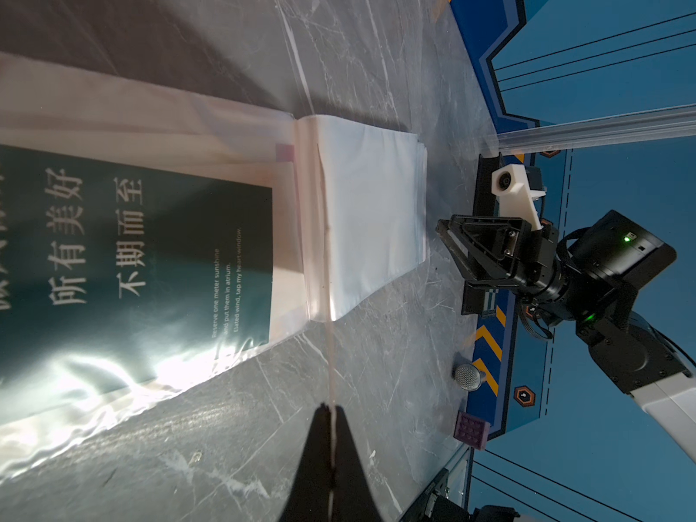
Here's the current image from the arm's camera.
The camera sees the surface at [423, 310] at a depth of 44 cm.
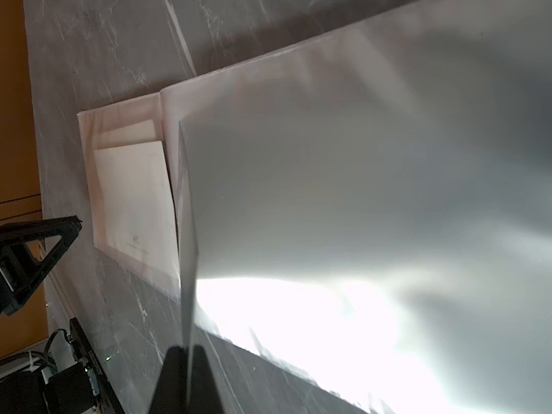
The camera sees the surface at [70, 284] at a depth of 54 cm.
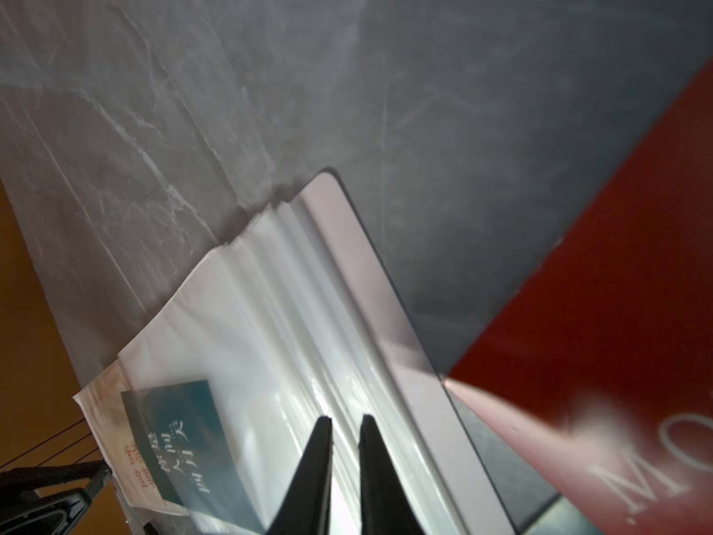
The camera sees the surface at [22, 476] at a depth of 23 cm.
